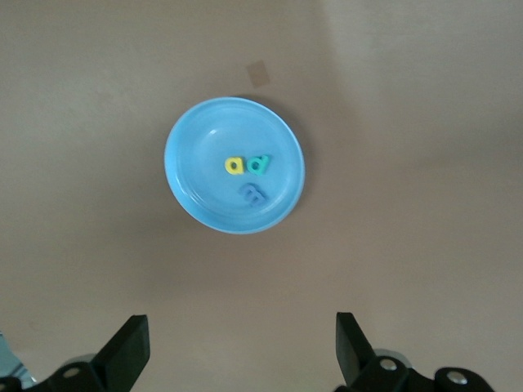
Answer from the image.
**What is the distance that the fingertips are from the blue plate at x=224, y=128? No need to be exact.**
32 cm

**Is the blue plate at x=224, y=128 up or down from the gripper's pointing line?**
up

